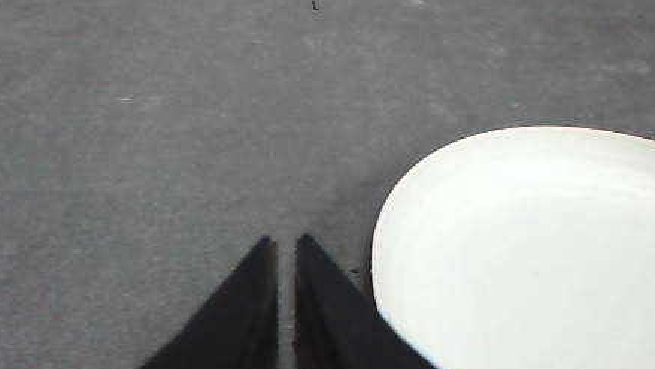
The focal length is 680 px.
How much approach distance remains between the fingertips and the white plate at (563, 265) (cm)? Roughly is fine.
14 cm

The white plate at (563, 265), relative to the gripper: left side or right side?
right

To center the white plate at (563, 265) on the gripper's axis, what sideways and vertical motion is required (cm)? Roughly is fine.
12 cm right and 10 cm down

